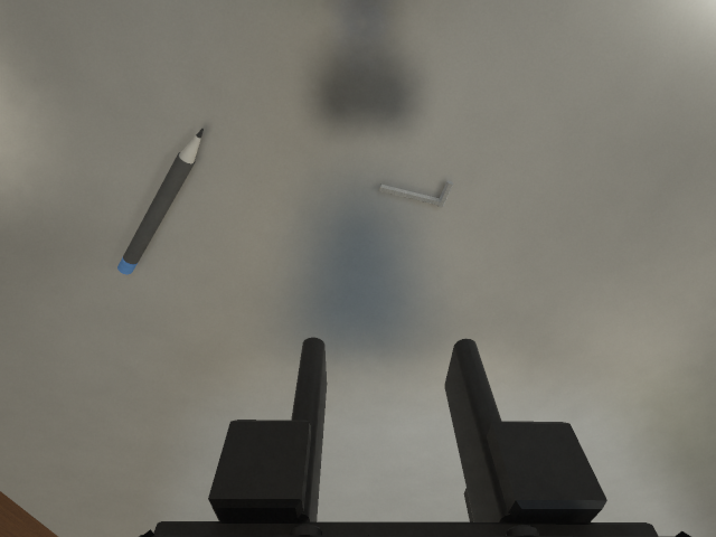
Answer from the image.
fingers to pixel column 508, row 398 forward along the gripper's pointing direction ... 12.1 cm.
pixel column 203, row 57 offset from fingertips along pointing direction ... 11.5 cm.
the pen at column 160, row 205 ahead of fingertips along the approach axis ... 10.8 cm.
